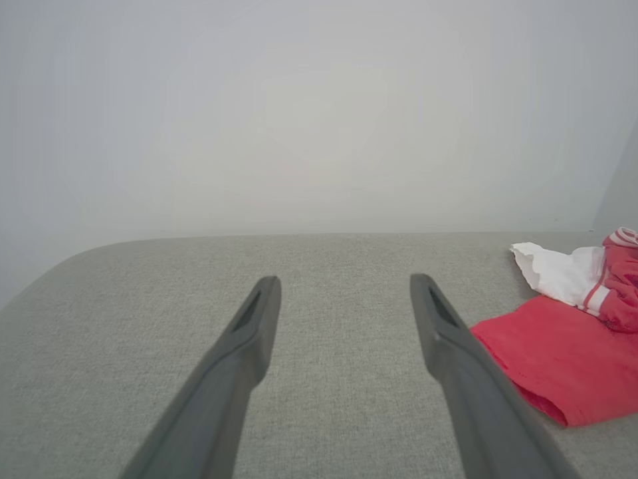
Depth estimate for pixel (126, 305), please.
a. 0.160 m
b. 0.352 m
b
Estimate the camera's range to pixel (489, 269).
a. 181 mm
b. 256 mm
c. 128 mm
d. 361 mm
d
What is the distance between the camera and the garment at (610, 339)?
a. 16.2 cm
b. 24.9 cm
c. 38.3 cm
b
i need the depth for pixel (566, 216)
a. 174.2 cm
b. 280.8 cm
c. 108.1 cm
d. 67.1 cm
d
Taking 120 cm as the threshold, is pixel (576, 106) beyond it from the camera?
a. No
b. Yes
a
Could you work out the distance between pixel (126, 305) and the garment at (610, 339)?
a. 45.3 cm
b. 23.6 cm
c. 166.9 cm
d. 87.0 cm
a
